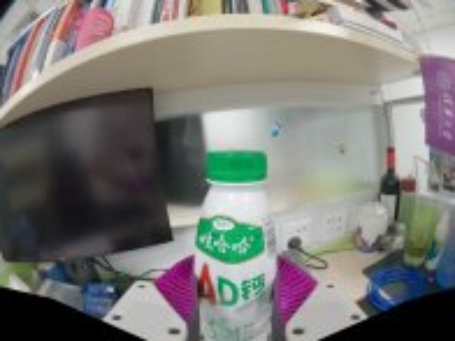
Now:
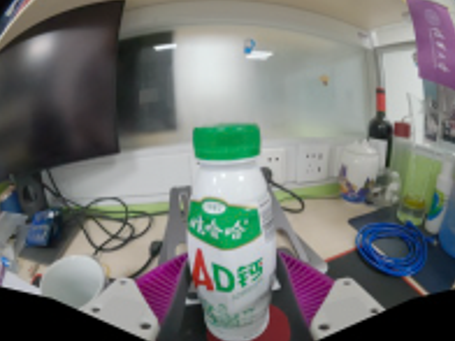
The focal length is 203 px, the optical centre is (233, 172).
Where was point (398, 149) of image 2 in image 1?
[405, 202]
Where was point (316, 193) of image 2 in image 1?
[336, 247]
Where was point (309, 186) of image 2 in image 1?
[330, 243]
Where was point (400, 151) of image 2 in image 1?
[407, 204]
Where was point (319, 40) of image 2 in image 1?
[336, 109]
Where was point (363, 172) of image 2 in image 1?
[375, 230]
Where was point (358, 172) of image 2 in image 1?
[371, 230]
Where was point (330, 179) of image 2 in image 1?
[348, 234]
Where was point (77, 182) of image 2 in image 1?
[128, 256]
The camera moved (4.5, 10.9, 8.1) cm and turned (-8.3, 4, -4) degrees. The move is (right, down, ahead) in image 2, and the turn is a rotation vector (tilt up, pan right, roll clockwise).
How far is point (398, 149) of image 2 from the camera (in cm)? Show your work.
Same point in image 1: (405, 202)
Lens distortion: too large to triangulate
Estimated depth ≈ 35.7 cm
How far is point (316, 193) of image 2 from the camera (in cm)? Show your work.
Same point in image 1: (336, 247)
Lens distortion: too large to triangulate
Estimated depth ≈ 47.2 cm
